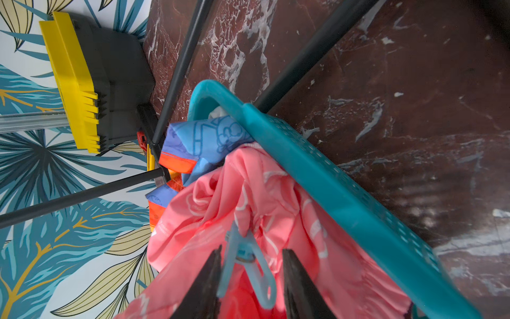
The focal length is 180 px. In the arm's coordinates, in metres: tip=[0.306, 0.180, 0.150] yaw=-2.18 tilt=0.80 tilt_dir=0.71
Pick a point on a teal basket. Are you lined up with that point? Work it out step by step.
Teal basket: pixel (397, 249)
Spot straight below the gripper: (251, 259)
Error right in the image ≈ 0.053 m
Error up in the image ≈ 0.006 m
Image right, in the arm's axes = (cos(yaw), sin(yaw)) = (cos(-2.18), sin(-2.18)) = (-0.572, -0.820)
Image up, in the arm's axes = (-sin(yaw), cos(yaw)) = (0.820, -0.572)
Move = error right * image right + error up * image up = 0.053 * (-0.572, -0.820) + 0.006 * (0.820, -0.572) = (-0.025, -0.047) m
Target = tip + move = (0.306, 0.180) + (-0.025, -0.047) = (0.281, 0.133) m
Length of the move = sqrt((-0.025)^2 + (-0.047)^2) = 0.053 m
Lined up (within 0.02 m)? 0.053 >= 0.02, so no
